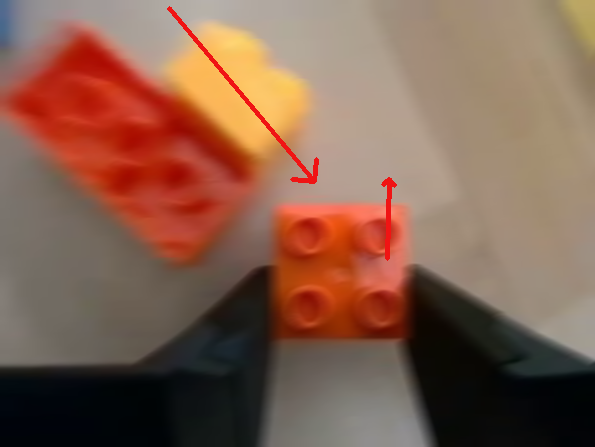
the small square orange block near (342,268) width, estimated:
3 cm
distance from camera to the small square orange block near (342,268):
9 cm
